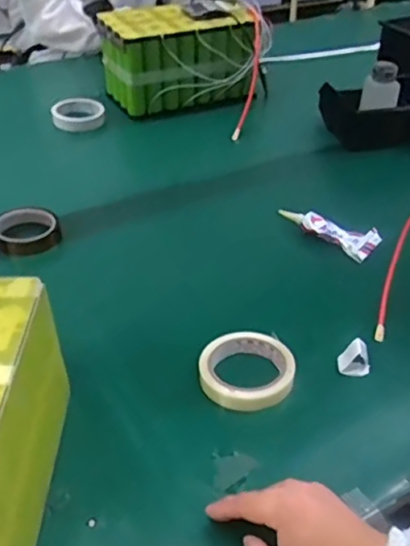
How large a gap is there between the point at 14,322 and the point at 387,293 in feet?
1.348

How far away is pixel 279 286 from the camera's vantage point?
29.51 inches

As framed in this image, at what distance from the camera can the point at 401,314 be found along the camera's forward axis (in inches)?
26.97

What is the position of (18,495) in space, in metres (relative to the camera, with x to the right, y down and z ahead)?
(-0.143, 0.170, 0.447)

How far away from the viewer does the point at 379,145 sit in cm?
105.7

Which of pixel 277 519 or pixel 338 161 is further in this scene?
pixel 338 161

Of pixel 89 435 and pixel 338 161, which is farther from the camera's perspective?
pixel 338 161

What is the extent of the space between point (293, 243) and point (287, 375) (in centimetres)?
26.0

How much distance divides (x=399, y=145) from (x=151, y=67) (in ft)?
1.448

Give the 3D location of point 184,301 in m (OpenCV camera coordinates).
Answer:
(-0.025, 0.038, 0.771)

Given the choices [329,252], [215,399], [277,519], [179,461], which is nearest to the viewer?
[277,519]

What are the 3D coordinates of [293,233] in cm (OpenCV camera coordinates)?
(12.5, -5.4, 85.2)

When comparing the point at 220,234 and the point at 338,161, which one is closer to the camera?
the point at 220,234

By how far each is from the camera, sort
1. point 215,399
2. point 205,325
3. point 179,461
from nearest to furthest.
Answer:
1. point 179,461
2. point 215,399
3. point 205,325

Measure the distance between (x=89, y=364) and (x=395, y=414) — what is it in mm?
346

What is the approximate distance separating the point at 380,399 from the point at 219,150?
629 millimetres

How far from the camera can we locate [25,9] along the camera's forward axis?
4.540 ft

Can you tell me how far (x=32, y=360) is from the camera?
0.504m

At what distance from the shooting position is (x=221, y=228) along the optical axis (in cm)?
86.9

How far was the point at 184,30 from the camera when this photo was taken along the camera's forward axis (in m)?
1.075

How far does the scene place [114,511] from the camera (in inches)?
20.34

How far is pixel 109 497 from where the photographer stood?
52.6 cm

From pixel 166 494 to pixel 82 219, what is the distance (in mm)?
484
